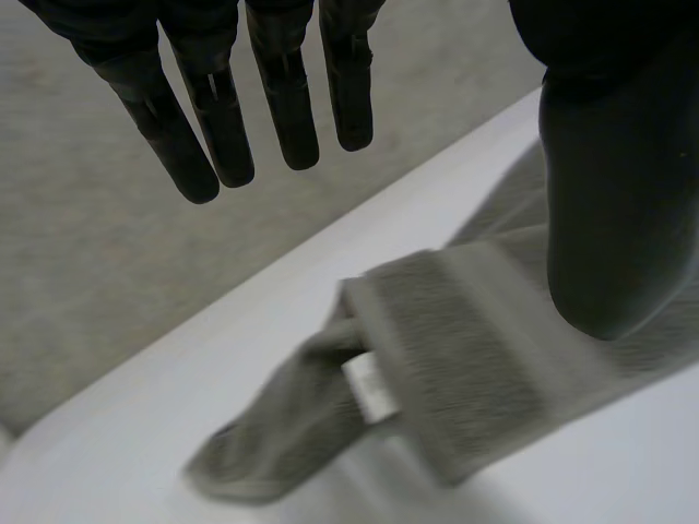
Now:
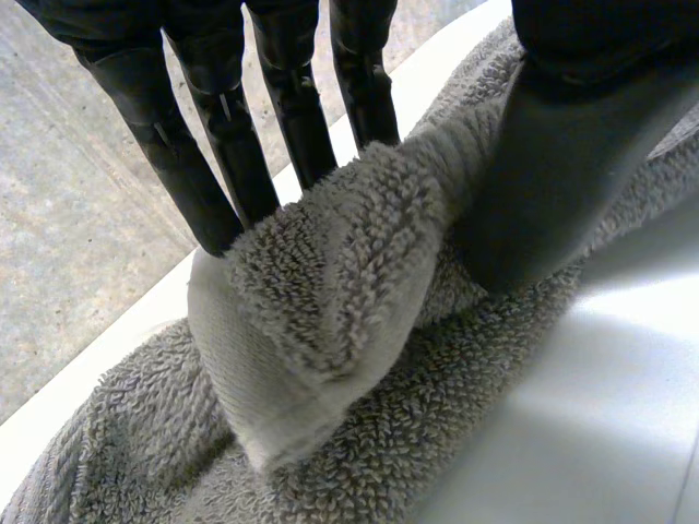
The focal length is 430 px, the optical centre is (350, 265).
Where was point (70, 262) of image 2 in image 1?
[248, 222]
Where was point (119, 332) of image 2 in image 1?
[272, 274]
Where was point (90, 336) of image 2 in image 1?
[249, 273]
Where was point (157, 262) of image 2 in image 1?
[299, 232]
